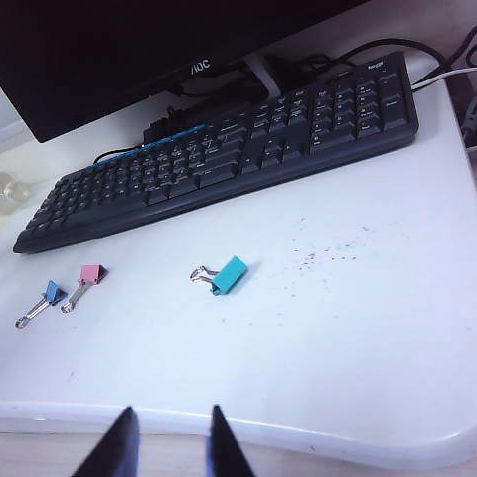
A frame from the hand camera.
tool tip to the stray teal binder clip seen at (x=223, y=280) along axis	17 centimeters.
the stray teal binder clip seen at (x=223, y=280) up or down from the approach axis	Down.
